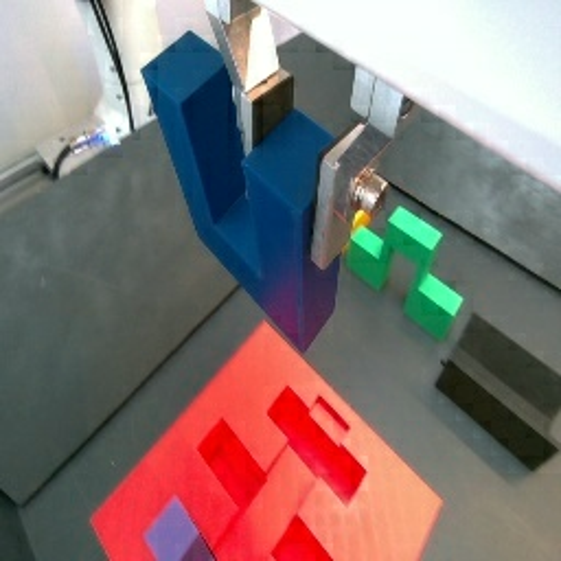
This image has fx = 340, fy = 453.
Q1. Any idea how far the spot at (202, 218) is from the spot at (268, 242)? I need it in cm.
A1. 7.2 cm

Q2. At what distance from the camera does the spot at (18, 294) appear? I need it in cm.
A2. 36.3 cm

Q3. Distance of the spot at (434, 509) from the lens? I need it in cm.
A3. 31.1 cm

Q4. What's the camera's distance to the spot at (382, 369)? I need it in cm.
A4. 44.5 cm

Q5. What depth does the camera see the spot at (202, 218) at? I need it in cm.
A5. 21.5 cm

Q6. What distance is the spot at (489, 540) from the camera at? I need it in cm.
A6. 34.6 cm

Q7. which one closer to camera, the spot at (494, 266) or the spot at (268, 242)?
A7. The spot at (268, 242)

